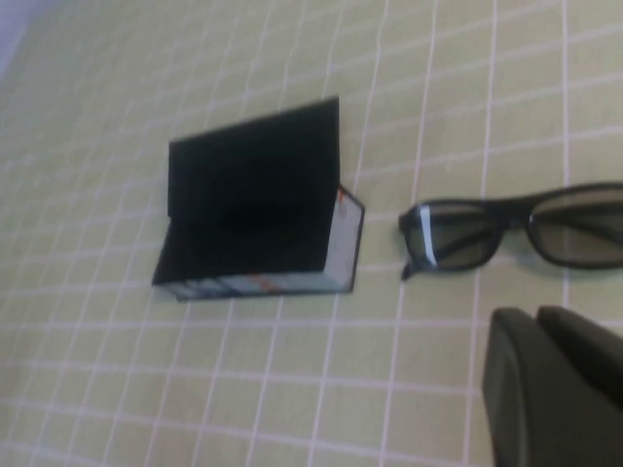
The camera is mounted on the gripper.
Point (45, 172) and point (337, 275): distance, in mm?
Approximately 555 millimetres.
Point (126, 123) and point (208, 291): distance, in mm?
Approximately 343 millimetres.
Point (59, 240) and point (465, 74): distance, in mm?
Approximately 492 millimetres.
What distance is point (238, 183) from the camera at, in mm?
Approximately 449 millimetres.
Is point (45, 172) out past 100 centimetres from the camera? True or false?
False.
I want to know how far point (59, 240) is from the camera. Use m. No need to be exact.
Approximately 0.69 metres.
